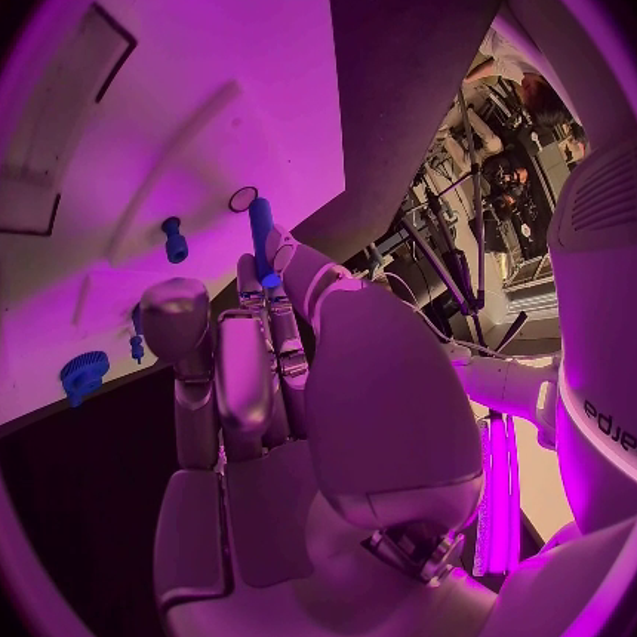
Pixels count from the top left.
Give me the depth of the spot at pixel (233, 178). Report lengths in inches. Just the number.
4.1

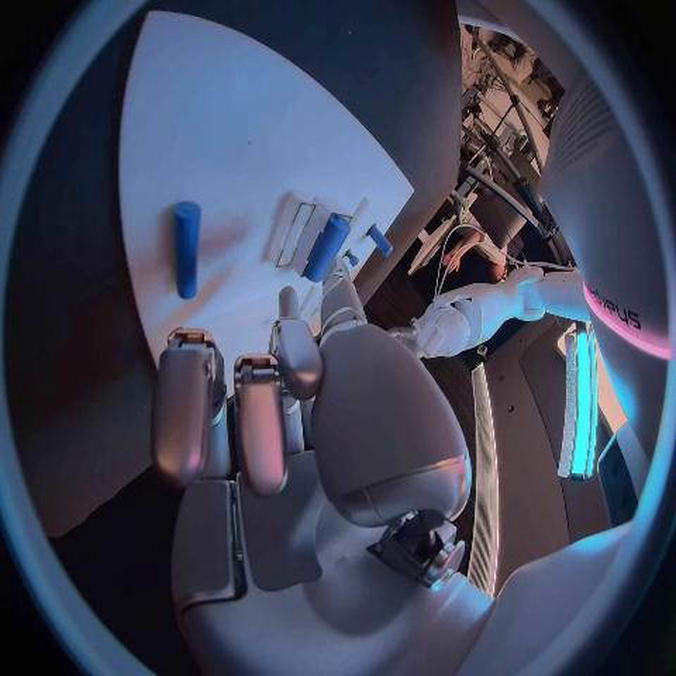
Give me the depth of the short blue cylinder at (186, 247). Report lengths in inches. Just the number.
3.1

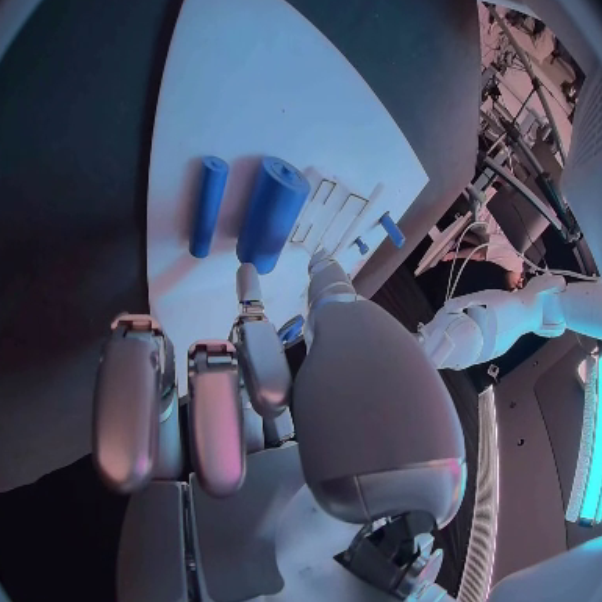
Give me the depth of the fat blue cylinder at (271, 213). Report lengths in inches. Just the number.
4.7

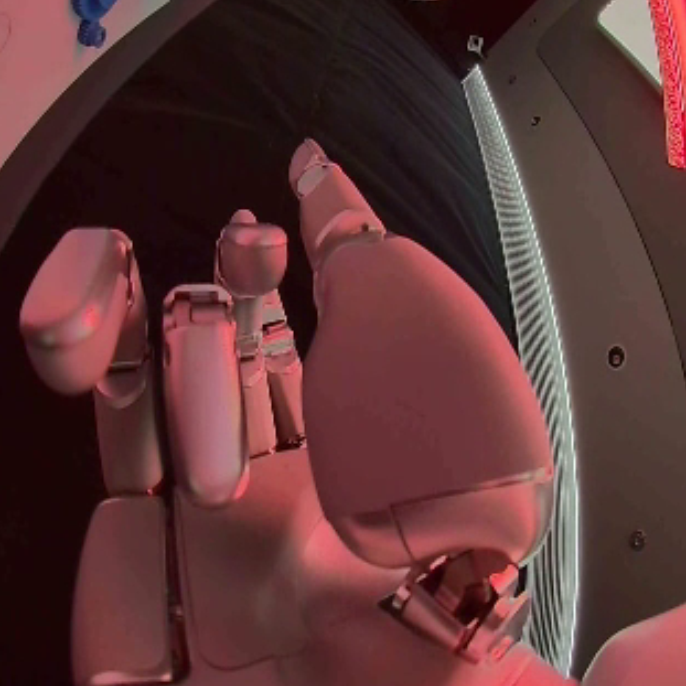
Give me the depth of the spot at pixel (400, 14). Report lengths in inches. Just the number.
71.0

